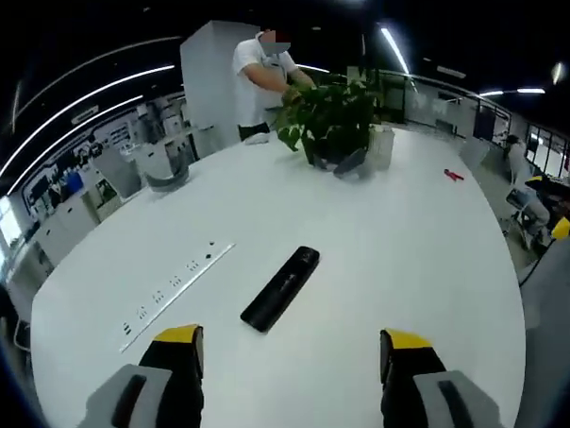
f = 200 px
Q1. is the spot at pixel (130, 211) nearer to camera compared to the spot at pixel (243, 282)
A1. No.

Q2. Could you estimate how far the spot at pixel (429, 256) is from the camera? Measure in centimeters. Leave out the unit.
A2. 27.7

Q3. What depth would a depth sensor at the camera report for the spot at pixel (326, 358)? Measure in centimeters. Leave out the unit.
A3. 17.8

Q4. I want to know how far the spot at pixel (243, 282) is from the spot at pixel (378, 70). Measure in centimeters. Leave out the unit.
A4. 666.4

Q5. What is the depth value of the spot at pixel (378, 70)? Measure in centimeters. Leave out the unit.
A5. 434.9

